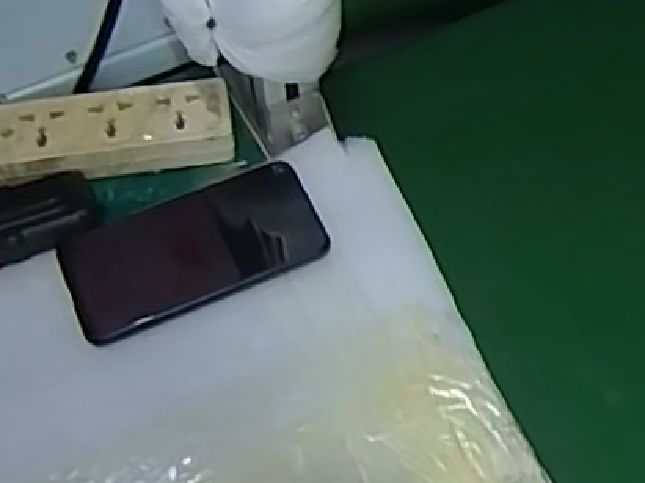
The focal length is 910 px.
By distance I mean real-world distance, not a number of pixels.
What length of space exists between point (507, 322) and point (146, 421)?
1.180ft

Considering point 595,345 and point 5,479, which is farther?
point 595,345

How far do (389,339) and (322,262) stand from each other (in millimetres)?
65

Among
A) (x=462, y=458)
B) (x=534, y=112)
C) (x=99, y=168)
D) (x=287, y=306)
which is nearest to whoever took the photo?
(x=462, y=458)

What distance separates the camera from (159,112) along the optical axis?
24.07 inches

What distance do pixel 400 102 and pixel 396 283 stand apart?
0.206 meters

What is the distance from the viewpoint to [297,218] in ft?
2.241

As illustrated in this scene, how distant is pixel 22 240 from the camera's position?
0.572m

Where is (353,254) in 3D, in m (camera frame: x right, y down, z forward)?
(0.020, 0.008, 0.566)

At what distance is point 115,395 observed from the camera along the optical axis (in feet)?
1.726

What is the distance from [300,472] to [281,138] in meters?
0.225

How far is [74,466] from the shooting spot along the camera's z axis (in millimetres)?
509

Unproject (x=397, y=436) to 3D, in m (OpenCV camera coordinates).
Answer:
(0.042, 0.109, 0.508)

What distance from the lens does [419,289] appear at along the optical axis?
55.5cm

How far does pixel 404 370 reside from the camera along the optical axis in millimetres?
527

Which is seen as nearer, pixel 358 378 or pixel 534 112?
pixel 358 378

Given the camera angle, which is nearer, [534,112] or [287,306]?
[287,306]

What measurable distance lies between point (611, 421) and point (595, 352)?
61 millimetres

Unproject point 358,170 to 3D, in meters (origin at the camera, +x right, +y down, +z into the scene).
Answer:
(0.024, -0.047, 0.593)

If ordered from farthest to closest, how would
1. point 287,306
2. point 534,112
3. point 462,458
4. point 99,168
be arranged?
point 534,112, point 99,168, point 287,306, point 462,458

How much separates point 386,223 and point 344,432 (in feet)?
0.453

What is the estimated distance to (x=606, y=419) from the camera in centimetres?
76.5

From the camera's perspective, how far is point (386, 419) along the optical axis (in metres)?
0.513
